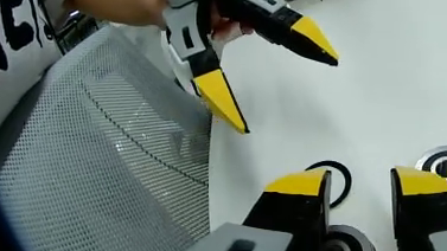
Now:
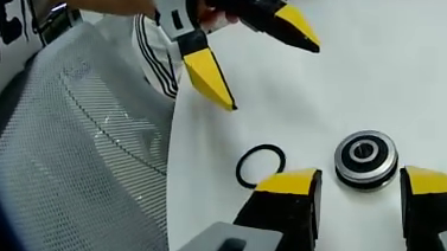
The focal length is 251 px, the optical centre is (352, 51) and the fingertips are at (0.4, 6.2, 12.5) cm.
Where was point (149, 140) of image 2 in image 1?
[179, 140]
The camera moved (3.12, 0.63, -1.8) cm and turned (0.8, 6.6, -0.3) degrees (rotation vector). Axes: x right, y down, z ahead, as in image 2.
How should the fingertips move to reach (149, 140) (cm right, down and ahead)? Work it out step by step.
Match in image 1: (179, 140)
Lens distortion: too large to triangulate
Estimated depth: about 19.9 cm
Right of the camera: about -22.7 cm
Down from the camera: about 10.0 cm
Offset = (right, down, depth) - fingertips = (-22.7, 10.0, 19.9) - (0.4, 6.2, 12.5) = (-23.1, 3.8, 7.4) cm
Is that point where the fingertips would close? no
